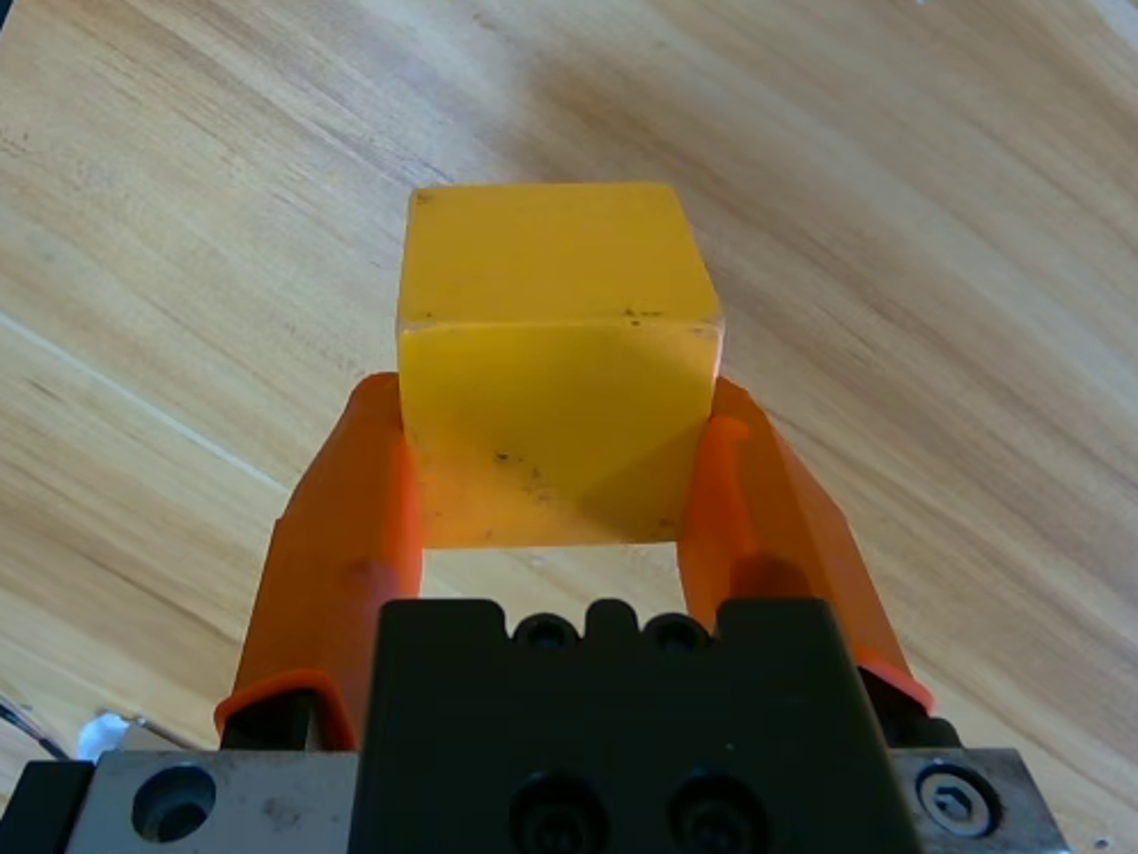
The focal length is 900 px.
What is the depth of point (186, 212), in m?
0.23
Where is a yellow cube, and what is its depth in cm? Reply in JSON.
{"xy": [558, 306], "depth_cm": 11.8}
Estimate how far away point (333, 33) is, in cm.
20.4
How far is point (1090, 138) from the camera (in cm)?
19.8
